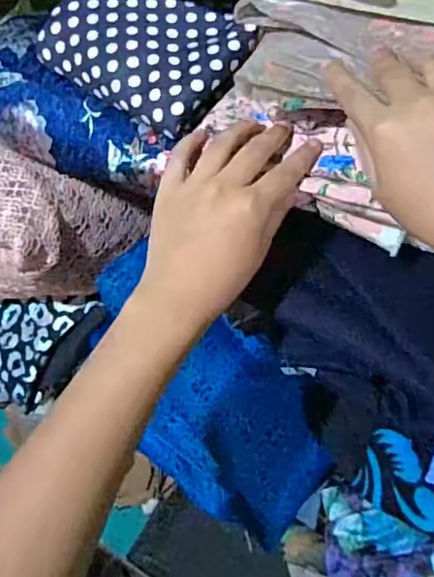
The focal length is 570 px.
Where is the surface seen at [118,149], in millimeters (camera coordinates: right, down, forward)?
(-85, -121, 477)

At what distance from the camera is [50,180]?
0.563 meters

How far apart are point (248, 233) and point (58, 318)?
36.9 centimetres

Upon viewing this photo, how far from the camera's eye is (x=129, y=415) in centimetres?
33.0

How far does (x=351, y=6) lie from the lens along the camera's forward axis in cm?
35.2

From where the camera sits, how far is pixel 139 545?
822 millimetres

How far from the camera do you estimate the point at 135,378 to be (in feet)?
1.099

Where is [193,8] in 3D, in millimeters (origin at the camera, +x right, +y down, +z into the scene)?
(-21, -243, 455)

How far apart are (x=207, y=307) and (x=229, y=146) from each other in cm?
10.5

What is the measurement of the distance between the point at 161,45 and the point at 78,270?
252 millimetres

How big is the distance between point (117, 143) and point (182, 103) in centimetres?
8.6

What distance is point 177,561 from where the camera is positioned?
80.7 centimetres

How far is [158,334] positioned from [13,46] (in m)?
0.351

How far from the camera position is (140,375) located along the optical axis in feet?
1.101

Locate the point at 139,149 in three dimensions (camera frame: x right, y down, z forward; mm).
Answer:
(-66, -119, 470)

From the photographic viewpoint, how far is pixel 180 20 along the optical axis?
0.451 m

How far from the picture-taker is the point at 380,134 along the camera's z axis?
28.9 cm
